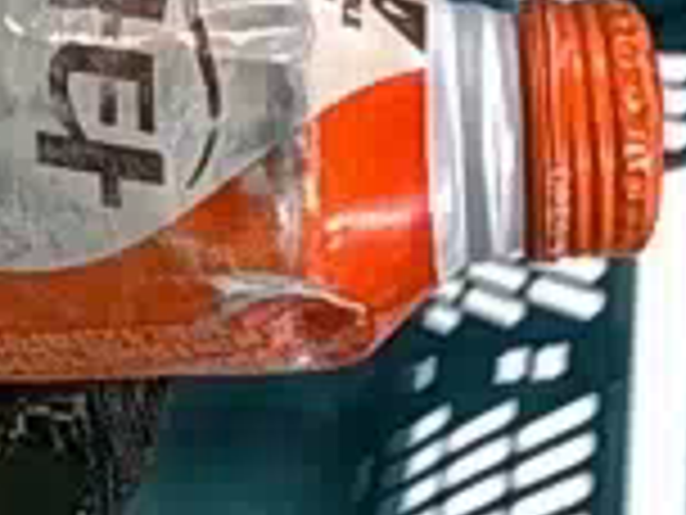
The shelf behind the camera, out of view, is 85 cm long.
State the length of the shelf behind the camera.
The shelf behind the camera is 85 cm long.

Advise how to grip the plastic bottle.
Gently, without crushing it

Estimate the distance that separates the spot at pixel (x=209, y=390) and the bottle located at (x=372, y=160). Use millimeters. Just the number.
342

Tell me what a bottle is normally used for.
It is normally used for holding liquids.

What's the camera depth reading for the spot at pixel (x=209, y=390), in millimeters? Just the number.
456

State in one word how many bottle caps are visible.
One

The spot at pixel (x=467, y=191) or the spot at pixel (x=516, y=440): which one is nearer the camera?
spot at pixel (x=467, y=191)

